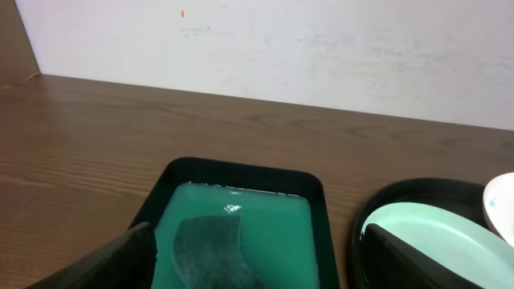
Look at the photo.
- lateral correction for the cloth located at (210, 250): left
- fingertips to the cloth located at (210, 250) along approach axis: 98 millimeters
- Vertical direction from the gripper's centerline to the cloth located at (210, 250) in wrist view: down
